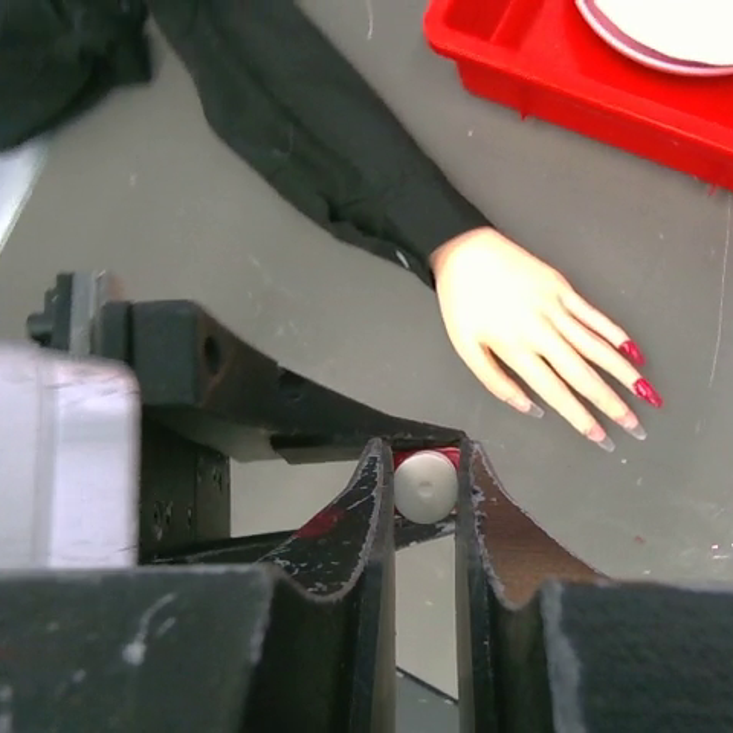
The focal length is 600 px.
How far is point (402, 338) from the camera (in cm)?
44.1
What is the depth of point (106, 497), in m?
0.103
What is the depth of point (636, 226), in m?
0.427
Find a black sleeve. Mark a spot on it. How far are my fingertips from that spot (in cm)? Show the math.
Where the fingertips would meet: at (432, 452), depth ≈ 14.9 cm
Black sleeve: at (283, 98), depth ≈ 43.8 cm
Ahead = object depth − fingertip depth = 43.8 − 14.9 = 28.9 cm
Right of the fingertips ≈ -11.7 cm
Down from the fingertips ≈ -22.1 cm
Total distance = √(ahead² + right² + down²) = √(28.9² + (-11.7)² + (-22.1)²) = 38.2 cm
